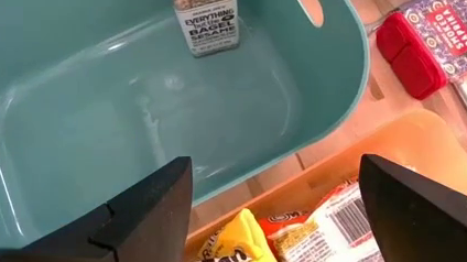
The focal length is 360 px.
(1) Relative to the green bin at [120, 106], is the camera's pointing error a rightward one?
Solution: Yes.
(2) With x growing to the right, is centre_x minus the green bin at [120, 106]'s x greater than zero?
Solution: Yes.
(3) If the tray at [395, 144] is the target, which direction of camera turn would worsen the aim, right or left?
Solution: Left.
